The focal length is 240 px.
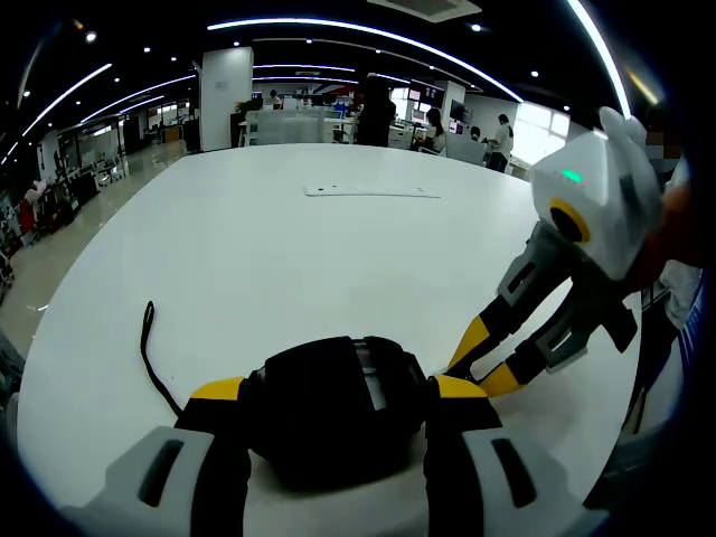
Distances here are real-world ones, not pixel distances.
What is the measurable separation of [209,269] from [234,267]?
30 millimetres

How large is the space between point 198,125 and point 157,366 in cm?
555.2

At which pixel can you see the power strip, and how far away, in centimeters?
(369, 192), 44.0 centimeters

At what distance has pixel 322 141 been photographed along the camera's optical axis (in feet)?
4.448

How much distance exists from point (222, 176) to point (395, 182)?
415 mm

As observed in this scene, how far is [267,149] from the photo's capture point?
0.740 m

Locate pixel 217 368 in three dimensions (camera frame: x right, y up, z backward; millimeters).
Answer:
(-97, -72, -146)

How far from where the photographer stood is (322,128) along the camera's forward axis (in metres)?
1.336

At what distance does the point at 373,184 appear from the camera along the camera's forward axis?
48.7cm

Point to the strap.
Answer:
(145,345)

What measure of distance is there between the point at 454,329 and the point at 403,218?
219 millimetres

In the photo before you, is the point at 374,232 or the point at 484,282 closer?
the point at 484,282

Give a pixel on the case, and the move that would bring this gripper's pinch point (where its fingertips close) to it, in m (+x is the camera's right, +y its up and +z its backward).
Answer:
(337,413), offset (-0.007, 0.009, 0.044)

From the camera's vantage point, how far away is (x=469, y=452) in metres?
0.049

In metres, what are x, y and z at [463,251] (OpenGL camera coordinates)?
(0.169, 0.030, -0.316)

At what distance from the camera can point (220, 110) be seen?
11.492 feet

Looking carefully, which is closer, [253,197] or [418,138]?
[253,197]

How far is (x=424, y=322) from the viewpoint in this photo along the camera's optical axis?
205mm

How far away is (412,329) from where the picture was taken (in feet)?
0.649

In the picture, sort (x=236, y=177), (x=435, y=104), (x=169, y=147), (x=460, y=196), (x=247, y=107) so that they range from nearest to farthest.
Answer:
1. (x=236, y=177)
2. (x=460, y=196)
3. (x=247, y=107)
4. (x=435, y=104)
5. (x=169, y=147)
